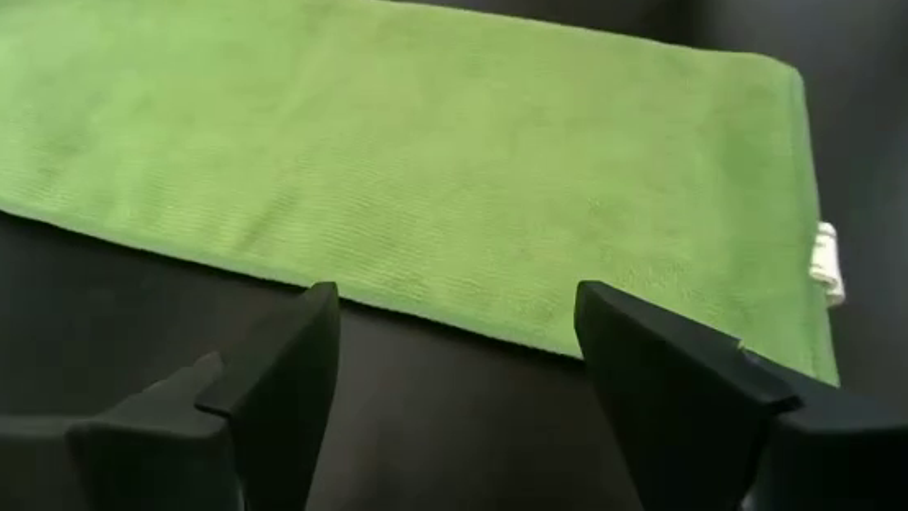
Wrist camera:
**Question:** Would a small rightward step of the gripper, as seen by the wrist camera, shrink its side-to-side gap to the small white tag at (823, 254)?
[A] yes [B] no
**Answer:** A

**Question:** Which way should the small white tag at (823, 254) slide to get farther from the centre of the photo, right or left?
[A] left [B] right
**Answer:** B

